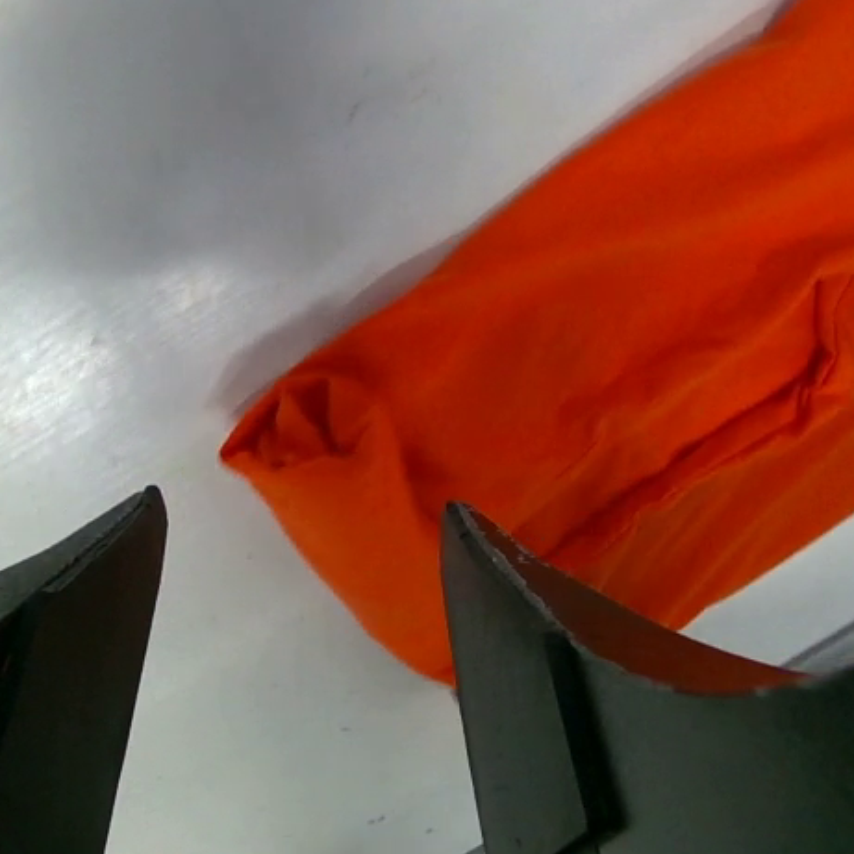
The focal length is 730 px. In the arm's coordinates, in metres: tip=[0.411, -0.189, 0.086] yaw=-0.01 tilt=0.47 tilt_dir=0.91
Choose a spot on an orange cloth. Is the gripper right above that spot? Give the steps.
Orange cloth: pixel (660, 367)
Where the gripper would land: (241, 370)
Offset right in the image ≈ 0.141 m
Offset up in the image ≈ -0.015 m
Image right, in the arm's axes = (cos(yaw), sin(yaw)) = (cos(-0.01), sin(-0.01)) = (1.000, -0.010)
Image up, in the arm's axes = (-sin(yaw), cos(yaw)) = (0.010, 1.000)
Move = offset right × image right + offset up × image up = 0.141 × (1.000, -0.010) + (-0.015) × (0.010, 1.000) = (0.141, -0.016) m
New position = tip + move = (0.411, -0.189) + (0.141, -0.016) = (0.552, -0.205) m
Length of the move = √(0.141² + (-0.016)²) = 0.142 m
Lined up (within 0.02 m)? 0.142 ≥ 0.02, so no
